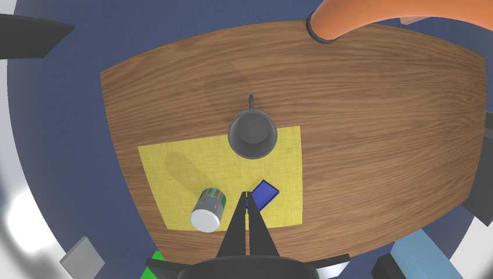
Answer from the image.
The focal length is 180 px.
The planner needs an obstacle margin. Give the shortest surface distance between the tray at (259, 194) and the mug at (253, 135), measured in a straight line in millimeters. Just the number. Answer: 97
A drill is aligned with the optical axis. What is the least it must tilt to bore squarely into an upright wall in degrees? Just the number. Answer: 74
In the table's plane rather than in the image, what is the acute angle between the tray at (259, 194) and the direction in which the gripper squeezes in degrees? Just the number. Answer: 51
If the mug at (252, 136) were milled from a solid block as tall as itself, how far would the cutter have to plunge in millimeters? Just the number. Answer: 77
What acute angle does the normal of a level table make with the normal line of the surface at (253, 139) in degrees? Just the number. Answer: 0
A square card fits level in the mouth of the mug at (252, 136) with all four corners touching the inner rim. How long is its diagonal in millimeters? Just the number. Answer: 89
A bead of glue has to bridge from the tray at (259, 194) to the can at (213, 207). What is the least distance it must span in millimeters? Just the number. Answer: 42
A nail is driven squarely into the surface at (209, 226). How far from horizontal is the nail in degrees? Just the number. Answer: 90
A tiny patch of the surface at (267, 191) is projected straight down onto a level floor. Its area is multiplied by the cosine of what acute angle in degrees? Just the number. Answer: 0
